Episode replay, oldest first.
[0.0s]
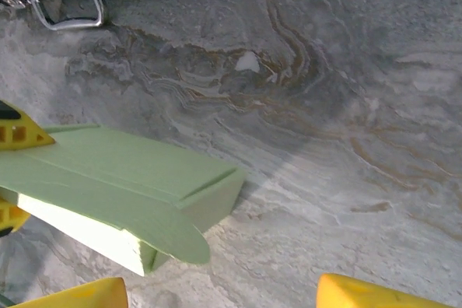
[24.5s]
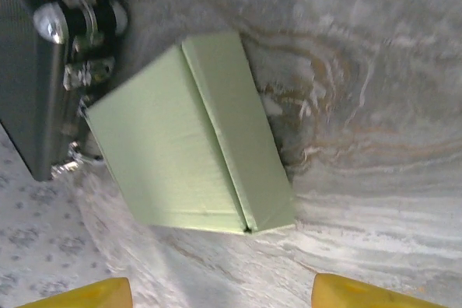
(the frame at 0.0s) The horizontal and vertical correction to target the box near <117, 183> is 5.3 centimeters to the left and 0.1 centimeters up.
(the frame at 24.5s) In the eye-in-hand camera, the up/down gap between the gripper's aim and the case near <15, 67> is 4.6 centimeters up.
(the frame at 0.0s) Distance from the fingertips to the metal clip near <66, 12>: 39.8 centimeters.
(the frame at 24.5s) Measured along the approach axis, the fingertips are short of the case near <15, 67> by 20.6 centimeters.
